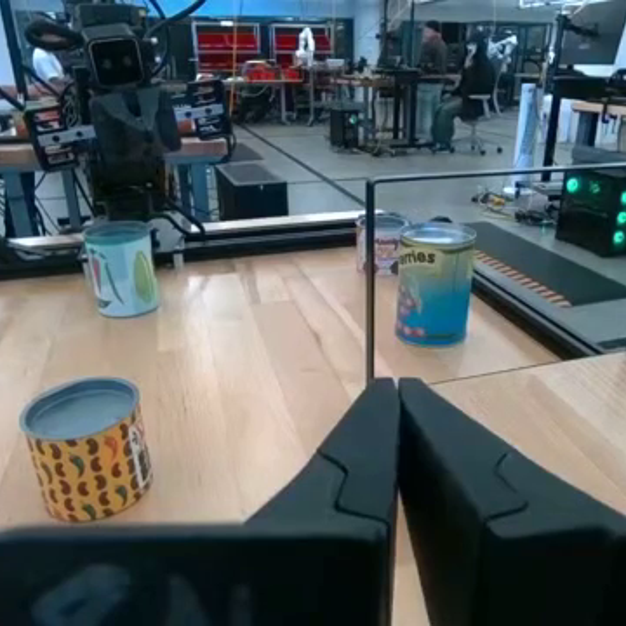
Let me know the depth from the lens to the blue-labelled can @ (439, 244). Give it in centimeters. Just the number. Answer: 47.7
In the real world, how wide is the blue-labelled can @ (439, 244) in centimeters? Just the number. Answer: 6.1
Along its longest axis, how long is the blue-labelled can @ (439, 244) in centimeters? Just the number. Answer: 11.2
